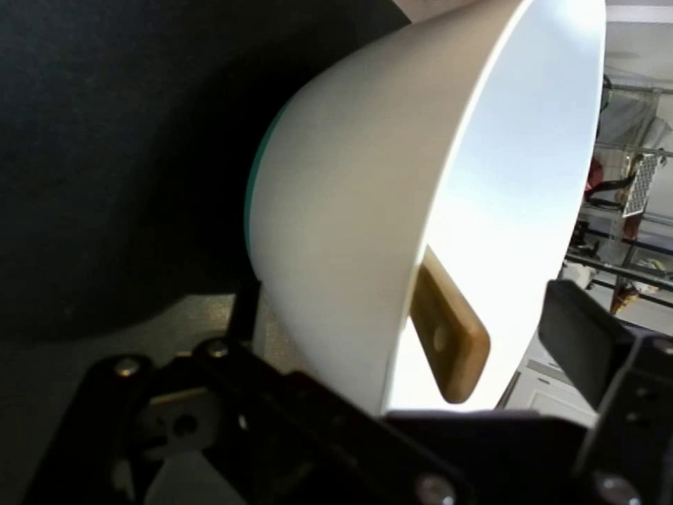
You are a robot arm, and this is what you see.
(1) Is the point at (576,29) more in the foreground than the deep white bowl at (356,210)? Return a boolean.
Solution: false
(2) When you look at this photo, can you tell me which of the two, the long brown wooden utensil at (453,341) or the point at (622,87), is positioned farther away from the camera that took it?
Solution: the point at (622,87)
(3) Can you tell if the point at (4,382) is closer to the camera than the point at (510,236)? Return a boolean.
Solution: true
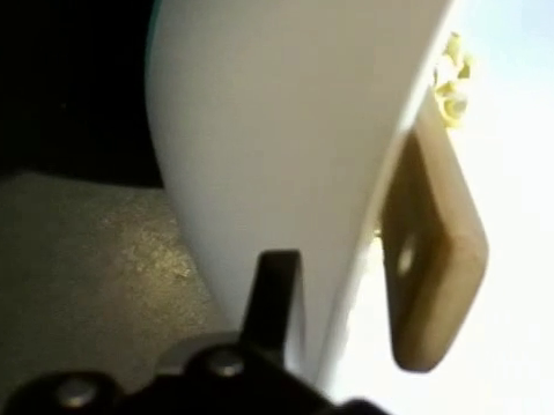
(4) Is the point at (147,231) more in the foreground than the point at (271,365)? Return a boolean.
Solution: false
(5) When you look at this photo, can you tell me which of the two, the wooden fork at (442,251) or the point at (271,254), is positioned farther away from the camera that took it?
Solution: the point at (271,254)
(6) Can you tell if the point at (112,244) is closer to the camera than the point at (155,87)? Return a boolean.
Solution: false
